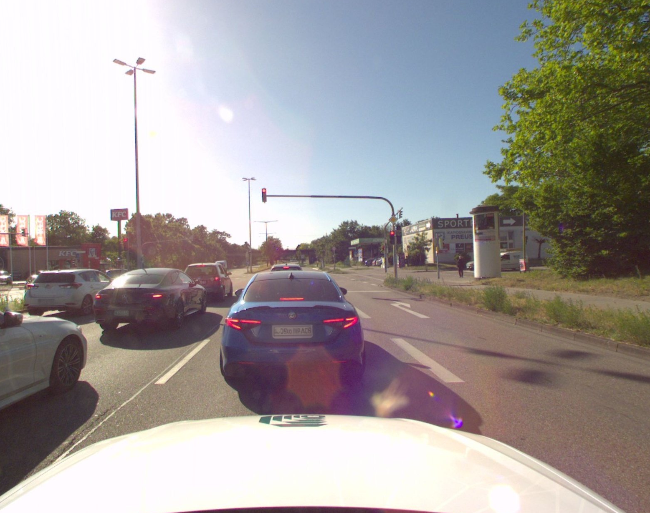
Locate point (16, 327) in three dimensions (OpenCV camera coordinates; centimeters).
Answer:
(-315, 71, 383)

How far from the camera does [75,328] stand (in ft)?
15.4

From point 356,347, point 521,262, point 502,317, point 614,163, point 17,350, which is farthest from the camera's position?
point 521,262

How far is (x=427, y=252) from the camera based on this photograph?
2332 inches

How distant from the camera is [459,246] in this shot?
57002 millimetres

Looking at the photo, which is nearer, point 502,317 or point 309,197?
point 502,317

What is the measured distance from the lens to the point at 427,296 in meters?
16.7

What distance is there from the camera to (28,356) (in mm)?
3891

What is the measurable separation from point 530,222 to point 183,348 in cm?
1530

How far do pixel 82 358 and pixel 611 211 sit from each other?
51.1ft

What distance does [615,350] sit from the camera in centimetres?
732

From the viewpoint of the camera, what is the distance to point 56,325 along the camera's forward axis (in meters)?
4.47

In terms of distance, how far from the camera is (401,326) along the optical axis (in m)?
9.64

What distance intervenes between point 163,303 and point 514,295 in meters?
11.0

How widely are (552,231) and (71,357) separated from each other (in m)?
17.1

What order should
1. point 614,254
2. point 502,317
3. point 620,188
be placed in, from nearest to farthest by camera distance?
point 502,317
point 620,188
point 614,254

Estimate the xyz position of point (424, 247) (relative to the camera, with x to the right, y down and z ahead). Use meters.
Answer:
(12.75, -1.20, 54.69)

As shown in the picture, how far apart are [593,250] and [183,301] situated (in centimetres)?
1431

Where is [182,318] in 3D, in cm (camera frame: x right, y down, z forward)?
(-350, 149, 954)

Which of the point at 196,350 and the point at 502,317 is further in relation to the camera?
the point at 502,317

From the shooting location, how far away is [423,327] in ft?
31.4

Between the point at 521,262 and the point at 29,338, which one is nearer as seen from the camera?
the point at 29,338

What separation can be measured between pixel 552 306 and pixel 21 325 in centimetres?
964
